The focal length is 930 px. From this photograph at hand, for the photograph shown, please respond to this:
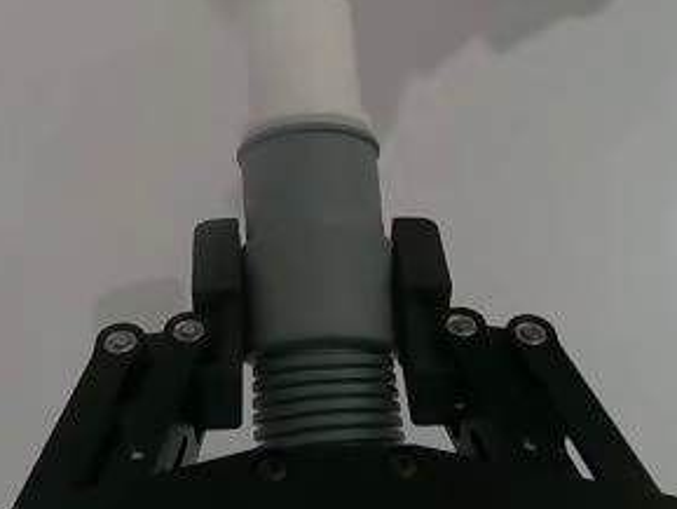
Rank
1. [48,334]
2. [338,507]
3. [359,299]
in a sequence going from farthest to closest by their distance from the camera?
[48,334] > [359,299] > [338,507]

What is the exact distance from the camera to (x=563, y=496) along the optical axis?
106 mm

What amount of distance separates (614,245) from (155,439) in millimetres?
161

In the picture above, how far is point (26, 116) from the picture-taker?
245 millimetres

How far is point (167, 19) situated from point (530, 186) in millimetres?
114

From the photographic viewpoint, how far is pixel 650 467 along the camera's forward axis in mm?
224

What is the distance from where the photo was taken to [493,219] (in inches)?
9.69

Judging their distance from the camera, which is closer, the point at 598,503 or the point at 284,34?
the point at 598,503

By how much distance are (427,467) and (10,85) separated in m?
0.185

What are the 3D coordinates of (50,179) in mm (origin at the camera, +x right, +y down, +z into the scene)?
(-76, -20, 238)

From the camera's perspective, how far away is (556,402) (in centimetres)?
12.6

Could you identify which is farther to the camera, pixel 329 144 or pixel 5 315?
pixel 5 315

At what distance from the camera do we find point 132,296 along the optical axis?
0.227 meters

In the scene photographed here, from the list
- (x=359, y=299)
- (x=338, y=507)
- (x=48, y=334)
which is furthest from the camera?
(x=48, y=334)

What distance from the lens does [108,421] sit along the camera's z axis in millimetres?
121

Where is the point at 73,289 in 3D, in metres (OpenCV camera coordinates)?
(-0.065, 0.009, 0.227)

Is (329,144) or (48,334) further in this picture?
(48,334)

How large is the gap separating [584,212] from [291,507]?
0.168m

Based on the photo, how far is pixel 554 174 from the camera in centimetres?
25.2

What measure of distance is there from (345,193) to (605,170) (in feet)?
0.438

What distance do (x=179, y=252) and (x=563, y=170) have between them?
4.15 inches

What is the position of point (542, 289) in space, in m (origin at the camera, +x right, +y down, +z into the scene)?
(0.051, 0.008, 0.239)

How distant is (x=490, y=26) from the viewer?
0.272 m
